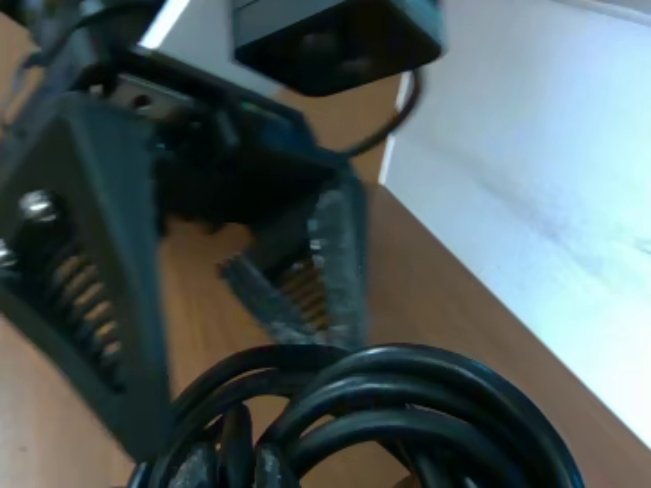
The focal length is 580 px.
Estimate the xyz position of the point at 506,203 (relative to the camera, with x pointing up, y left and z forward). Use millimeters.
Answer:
(52, -236, 821)

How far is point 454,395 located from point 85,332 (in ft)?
0.278

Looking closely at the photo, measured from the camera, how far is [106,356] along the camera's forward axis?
0.131 m

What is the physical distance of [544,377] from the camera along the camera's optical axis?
704mm

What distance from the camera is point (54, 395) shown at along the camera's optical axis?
1.700 ft

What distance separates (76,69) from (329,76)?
2.73 inches

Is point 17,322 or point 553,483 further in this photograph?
point 17,322

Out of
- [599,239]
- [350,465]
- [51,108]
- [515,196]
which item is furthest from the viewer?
[515,196]

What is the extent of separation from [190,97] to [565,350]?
2.197ft

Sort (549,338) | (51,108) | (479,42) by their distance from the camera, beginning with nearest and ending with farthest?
(51,108) < (549,338) < (479,42)

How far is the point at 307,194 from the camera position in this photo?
0.212 meters

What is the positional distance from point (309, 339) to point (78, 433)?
0.384m

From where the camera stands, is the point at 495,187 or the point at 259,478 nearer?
the point at 259,478

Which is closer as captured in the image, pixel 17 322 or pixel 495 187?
pixel 17 322

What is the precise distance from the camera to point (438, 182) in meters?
0.960

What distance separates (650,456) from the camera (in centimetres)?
62.3

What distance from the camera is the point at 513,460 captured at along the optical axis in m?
0.100

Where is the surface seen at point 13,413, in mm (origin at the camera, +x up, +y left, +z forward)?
(-155, 285, 490)

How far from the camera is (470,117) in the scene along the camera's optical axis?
88.6cm

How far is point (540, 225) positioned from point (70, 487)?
610 mm

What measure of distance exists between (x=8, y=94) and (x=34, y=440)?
1.737 feet

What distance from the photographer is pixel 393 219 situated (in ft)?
3.276

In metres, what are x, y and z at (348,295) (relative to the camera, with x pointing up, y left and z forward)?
(-0.017, -0.007, 0.195)
